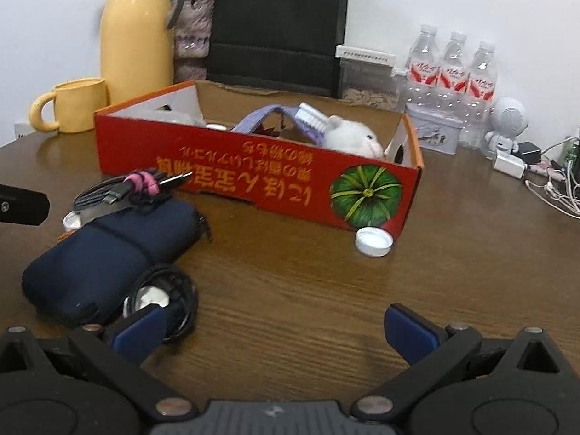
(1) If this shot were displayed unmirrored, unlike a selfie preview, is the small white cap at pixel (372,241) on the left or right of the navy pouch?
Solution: Right.
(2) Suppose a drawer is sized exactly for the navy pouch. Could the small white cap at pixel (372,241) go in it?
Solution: Yes.
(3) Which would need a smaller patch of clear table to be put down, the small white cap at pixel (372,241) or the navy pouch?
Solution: The small white cap.
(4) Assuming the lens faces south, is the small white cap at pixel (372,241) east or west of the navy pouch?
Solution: West.
